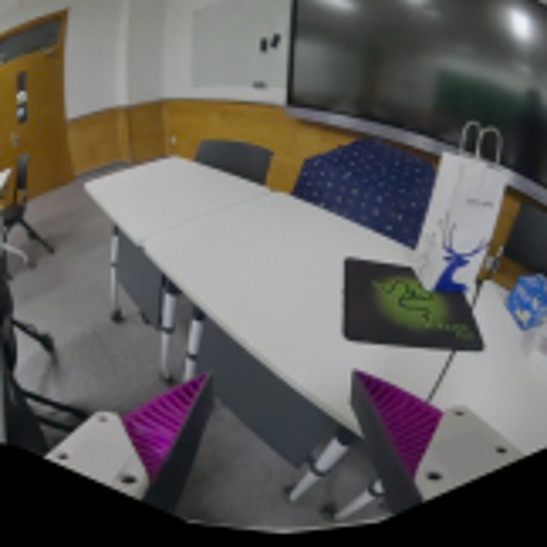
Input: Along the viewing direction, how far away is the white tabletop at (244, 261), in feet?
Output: 2.2
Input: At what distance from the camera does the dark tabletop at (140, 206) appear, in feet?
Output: Can't see any dark tabletop.
